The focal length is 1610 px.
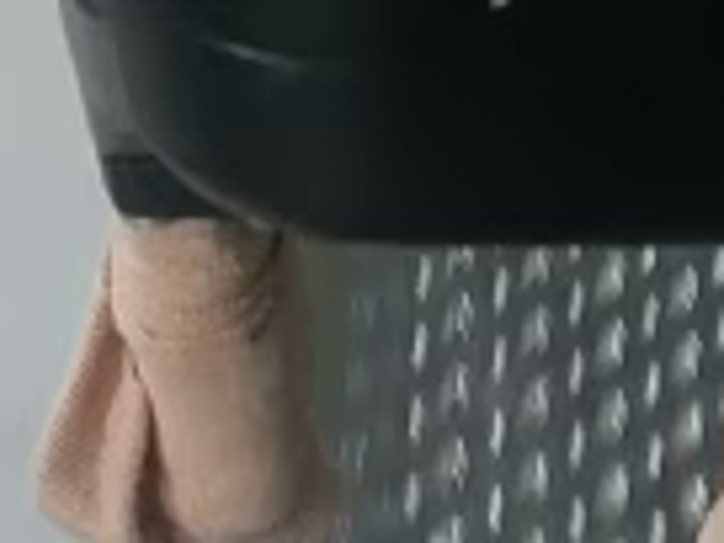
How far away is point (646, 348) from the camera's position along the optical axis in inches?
16.08

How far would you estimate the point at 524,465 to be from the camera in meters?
0.382

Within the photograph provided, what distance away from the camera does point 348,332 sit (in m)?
0.395

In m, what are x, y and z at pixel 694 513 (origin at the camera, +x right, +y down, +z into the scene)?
(0.080, 0.058, 0.383)

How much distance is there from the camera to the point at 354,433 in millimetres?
379

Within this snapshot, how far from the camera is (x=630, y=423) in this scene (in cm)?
39.5

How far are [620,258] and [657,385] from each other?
0.038 metres

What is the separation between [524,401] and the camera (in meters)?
0.393

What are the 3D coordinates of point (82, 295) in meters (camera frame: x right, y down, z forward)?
(-0.066, 0.006, 0.388)

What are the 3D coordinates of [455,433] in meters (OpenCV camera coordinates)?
(0.022, 0.039, 0.384)

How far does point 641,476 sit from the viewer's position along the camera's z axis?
38.6 cm

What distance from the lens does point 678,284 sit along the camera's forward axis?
0.422 metres

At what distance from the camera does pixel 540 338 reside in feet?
1.324
